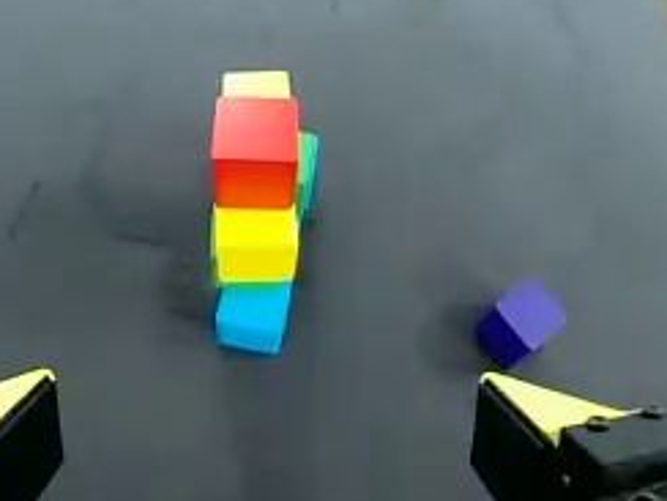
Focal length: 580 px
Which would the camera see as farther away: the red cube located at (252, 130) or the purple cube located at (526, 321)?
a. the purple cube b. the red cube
a.

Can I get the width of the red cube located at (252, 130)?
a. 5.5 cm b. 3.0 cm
b.

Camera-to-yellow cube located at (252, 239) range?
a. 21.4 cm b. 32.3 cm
a.

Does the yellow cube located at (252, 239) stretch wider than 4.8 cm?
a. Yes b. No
b.

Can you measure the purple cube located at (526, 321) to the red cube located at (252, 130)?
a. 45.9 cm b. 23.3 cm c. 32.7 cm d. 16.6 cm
d.

